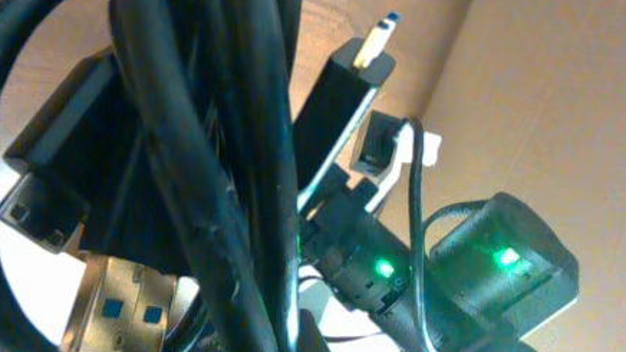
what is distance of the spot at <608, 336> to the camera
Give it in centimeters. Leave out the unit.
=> 74
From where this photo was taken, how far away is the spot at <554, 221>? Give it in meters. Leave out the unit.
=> 0.77
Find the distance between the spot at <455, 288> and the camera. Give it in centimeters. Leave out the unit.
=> 30
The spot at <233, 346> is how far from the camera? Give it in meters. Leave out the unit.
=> 0.07
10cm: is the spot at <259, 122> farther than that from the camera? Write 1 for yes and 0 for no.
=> 0
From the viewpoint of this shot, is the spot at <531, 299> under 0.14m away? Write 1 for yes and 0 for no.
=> 0
